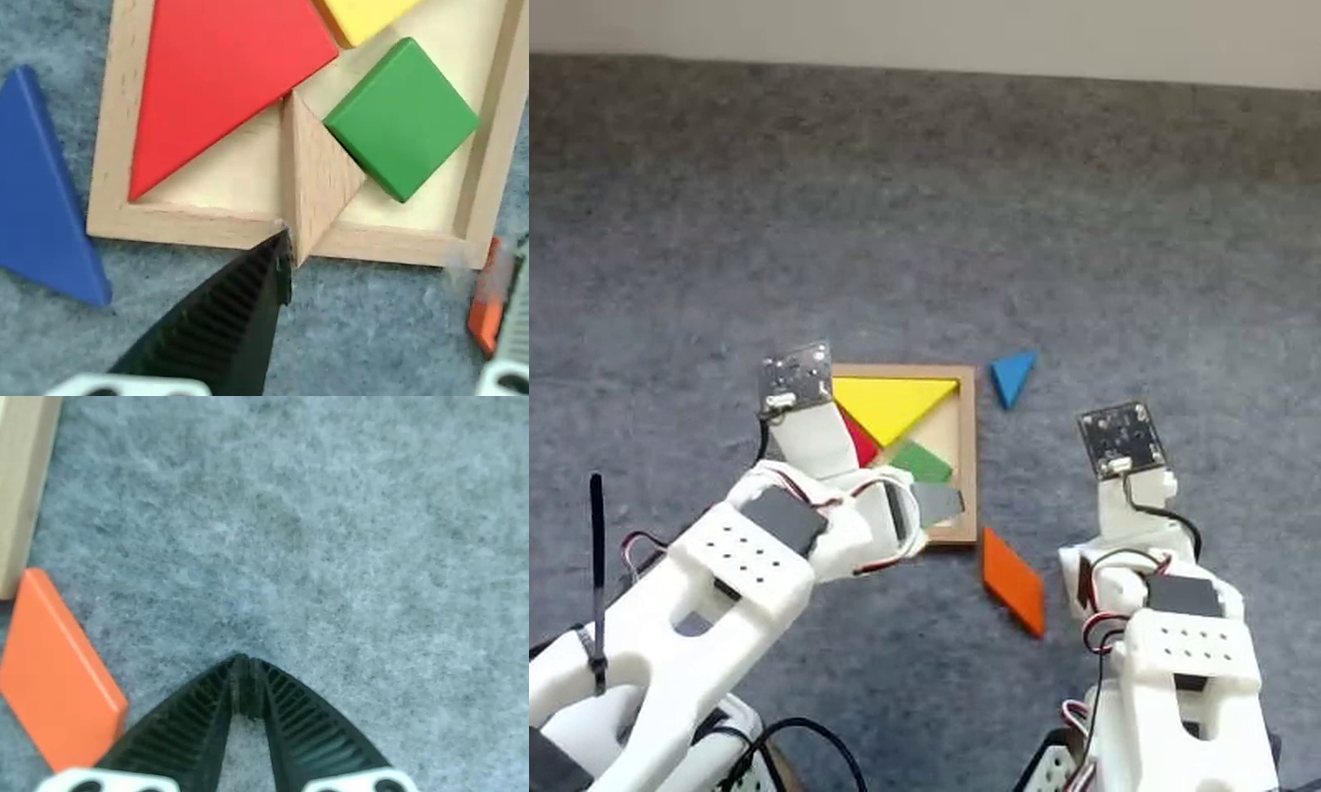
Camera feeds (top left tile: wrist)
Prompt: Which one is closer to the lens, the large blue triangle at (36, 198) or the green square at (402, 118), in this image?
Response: The large blue triangle.

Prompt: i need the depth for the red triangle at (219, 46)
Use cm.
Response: 11.9 centimeters.

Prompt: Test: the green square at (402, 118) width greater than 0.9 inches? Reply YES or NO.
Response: YES.

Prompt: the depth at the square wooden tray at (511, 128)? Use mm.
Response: 146 millimeters.

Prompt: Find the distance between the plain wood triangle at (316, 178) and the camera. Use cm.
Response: 13.1 centimeters.

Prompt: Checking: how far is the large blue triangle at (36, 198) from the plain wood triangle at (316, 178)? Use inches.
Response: 2.8 inches.

